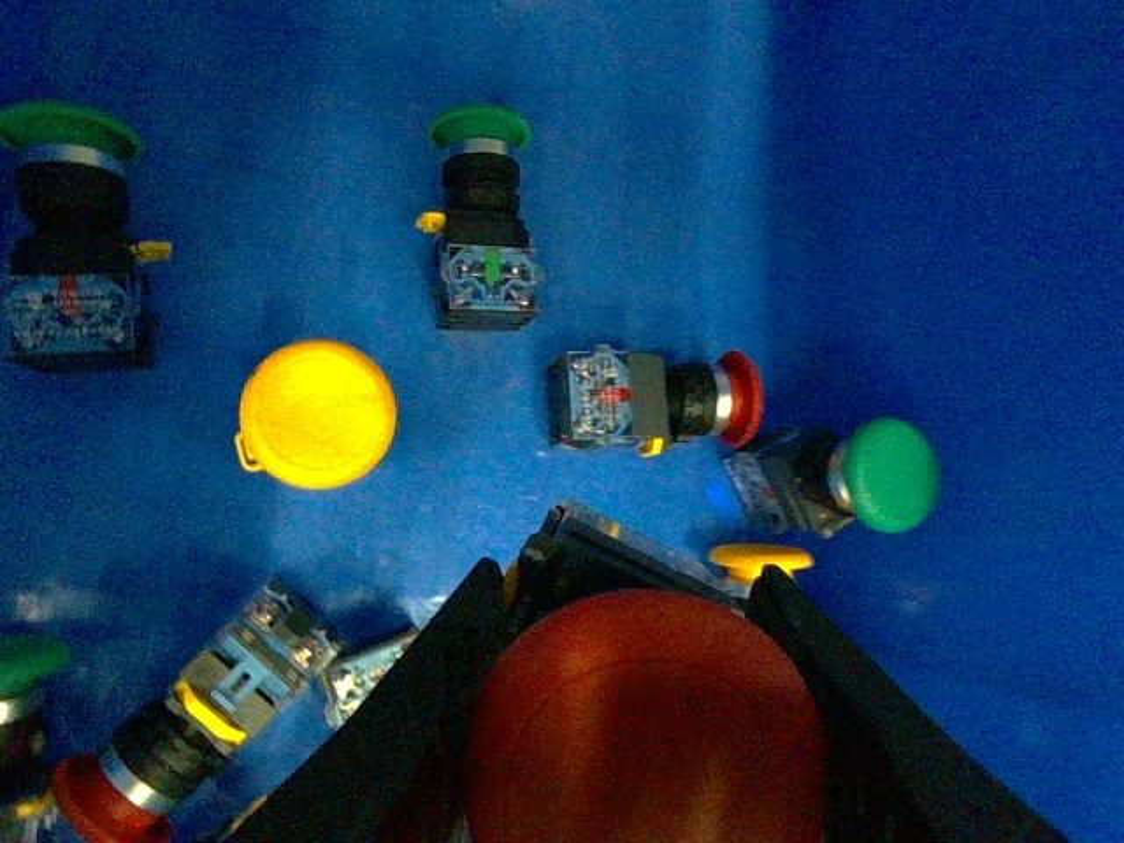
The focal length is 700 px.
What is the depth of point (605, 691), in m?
0.072
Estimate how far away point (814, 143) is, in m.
0.304
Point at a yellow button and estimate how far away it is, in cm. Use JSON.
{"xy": [318, 413], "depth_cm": 17.1}
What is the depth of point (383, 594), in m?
0.237
